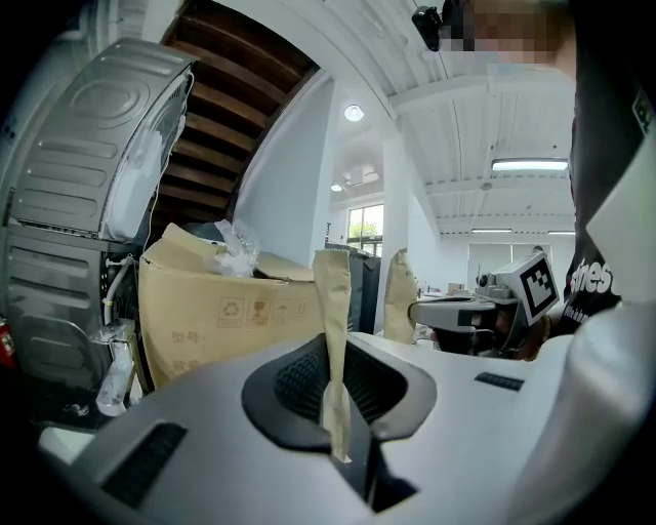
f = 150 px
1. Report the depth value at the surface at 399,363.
Approx. 0.07 m.
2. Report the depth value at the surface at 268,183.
Approx. 1.24 m.
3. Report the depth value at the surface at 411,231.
Approx. 1.31 m.
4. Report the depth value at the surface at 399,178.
Approx. 1.35 m.
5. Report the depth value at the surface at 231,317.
Approx. 0.28 m.
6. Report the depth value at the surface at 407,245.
Approx. 1.25 m.
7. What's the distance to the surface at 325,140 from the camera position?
Approx. 0.79 m.
